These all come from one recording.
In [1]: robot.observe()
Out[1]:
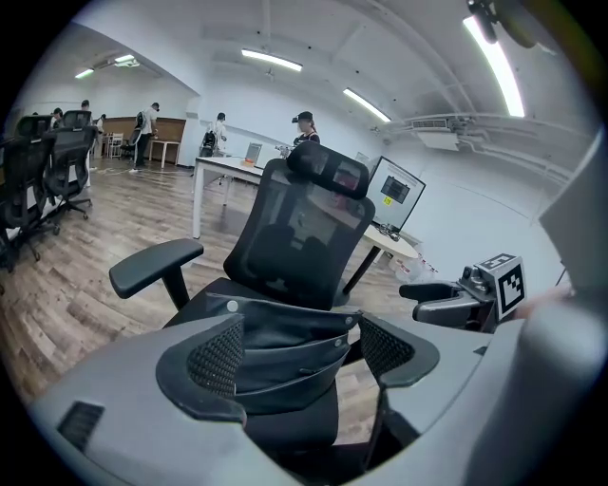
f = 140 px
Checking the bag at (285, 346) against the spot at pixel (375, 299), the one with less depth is the bag at (285, 346).
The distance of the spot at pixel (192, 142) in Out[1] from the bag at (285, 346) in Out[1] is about 16.5 ft.
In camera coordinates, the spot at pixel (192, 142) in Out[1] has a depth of 9.5 ft.
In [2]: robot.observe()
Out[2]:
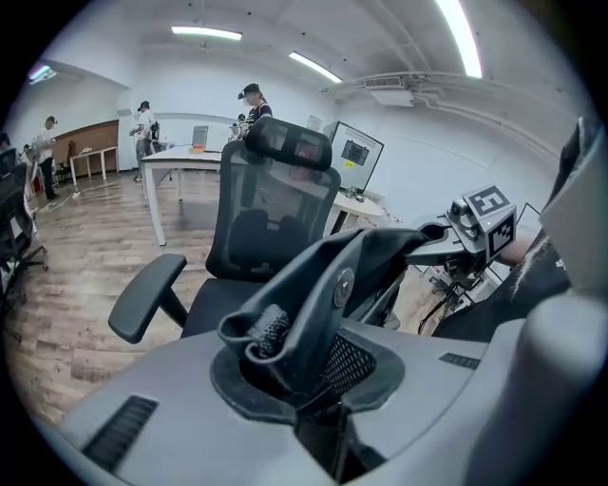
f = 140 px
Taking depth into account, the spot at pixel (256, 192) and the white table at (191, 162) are 2.5 ft apart.
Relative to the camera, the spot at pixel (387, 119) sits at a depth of 8.4 ft.
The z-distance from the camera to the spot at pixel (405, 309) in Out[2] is 4.2 ft.
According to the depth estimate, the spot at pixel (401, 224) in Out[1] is 3.3 ft from the camera.
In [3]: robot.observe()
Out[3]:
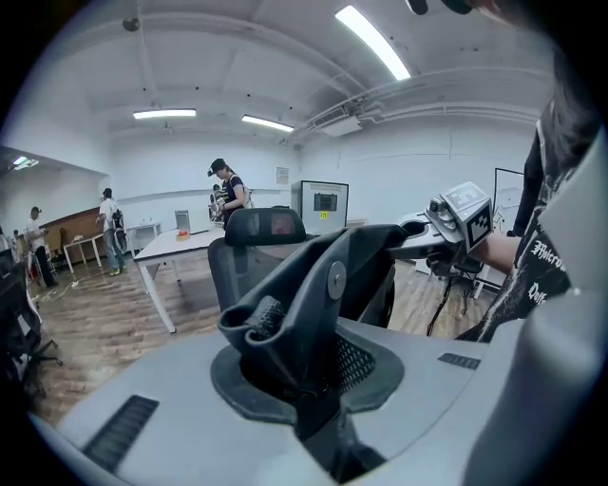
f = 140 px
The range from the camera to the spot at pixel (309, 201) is 3.6 ft.
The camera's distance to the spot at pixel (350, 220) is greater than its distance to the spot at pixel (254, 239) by 7.3 ft.
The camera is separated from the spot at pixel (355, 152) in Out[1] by 12.9 ft.
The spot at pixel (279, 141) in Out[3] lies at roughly 13.3 ft from the camera.
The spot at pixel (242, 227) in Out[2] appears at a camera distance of 1.7 ft.
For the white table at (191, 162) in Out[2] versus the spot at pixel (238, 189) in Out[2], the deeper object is the white table at (191, 162) in Out[2].
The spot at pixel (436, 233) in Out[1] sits 7.4 ft from the camera.
